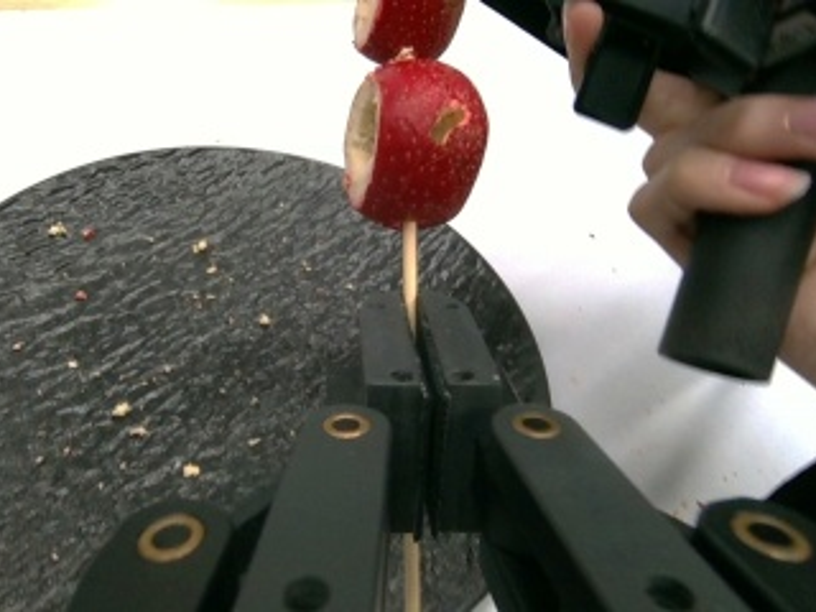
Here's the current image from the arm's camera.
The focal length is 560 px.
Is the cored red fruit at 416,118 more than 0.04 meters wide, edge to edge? nope
